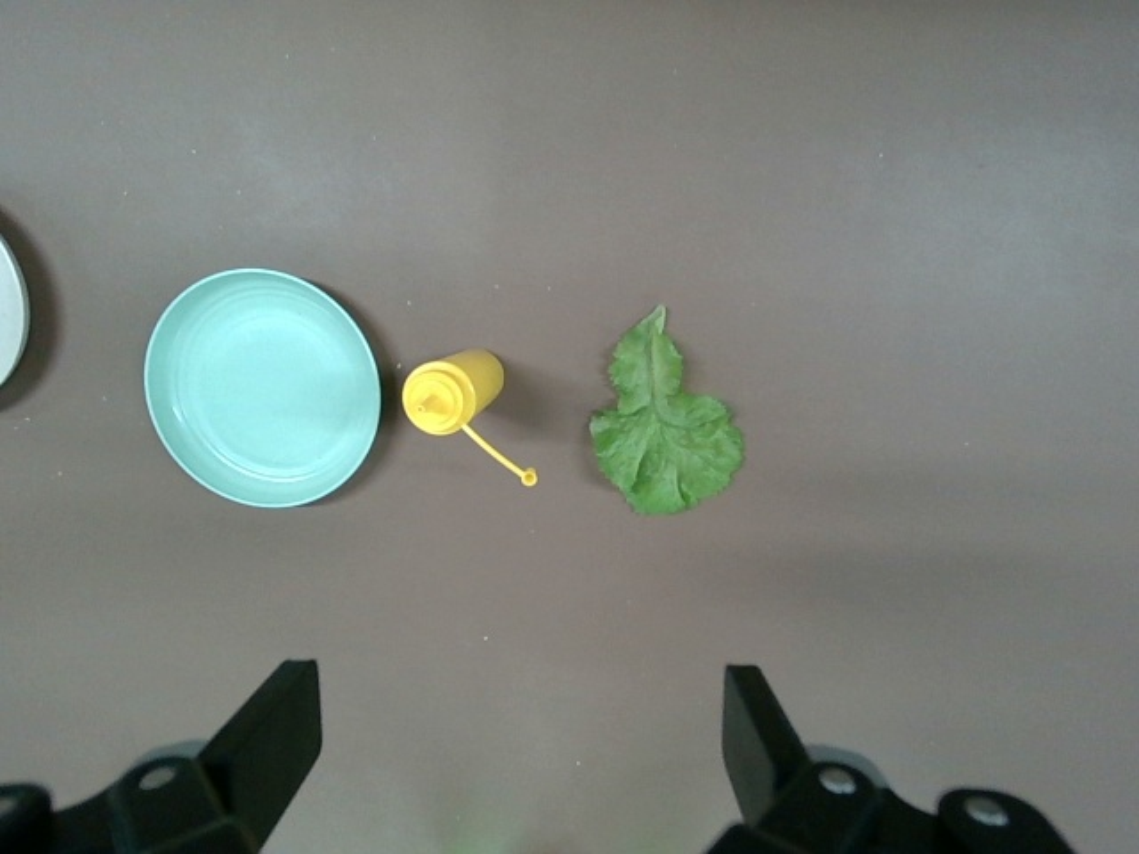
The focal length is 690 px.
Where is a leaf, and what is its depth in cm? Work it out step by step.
Position in the image: (670, 443)
Opposite edges: (614, 358), (702, 498)
Span in pixels = sqrt((702 - 614)^2 + (498 - 358)^2) = 165 px
Physical span: about 14.0 cm
Depth = focal length * physical span / span in pixels = 690 * 14.0 / 165 = 58.5 cm
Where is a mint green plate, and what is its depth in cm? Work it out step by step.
Position in the image: (262, 378)
Opposite edges: (262, 271), (262, 506)
Span in pixels = 506 - 271 = 235 px
Physical span: about 19.6 cm
Depth = focal length * physical span / span in pixels = 690 * 19.6 / 235 = 57.5 cm
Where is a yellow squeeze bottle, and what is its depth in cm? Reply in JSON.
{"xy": [449, 390], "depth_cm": 42.8}
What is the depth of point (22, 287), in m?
0.563
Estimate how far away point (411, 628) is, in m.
0.627
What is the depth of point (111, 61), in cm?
54.3
